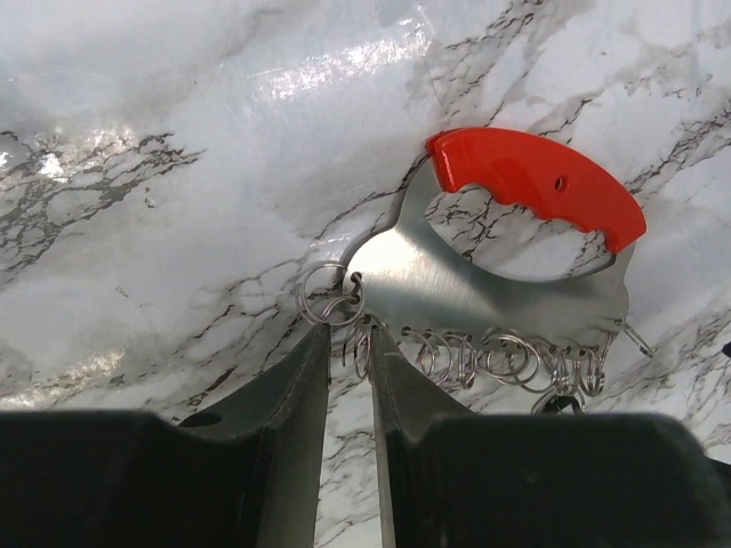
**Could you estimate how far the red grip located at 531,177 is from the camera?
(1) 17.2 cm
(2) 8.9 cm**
1

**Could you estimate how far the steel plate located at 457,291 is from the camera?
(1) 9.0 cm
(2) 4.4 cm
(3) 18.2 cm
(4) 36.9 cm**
3

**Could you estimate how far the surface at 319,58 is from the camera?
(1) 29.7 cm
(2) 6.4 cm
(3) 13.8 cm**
3

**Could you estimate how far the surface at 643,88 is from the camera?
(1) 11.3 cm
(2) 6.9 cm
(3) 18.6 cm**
3

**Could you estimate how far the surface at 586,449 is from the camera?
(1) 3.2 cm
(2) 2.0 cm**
1

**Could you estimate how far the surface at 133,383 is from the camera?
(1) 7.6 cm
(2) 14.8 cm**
2

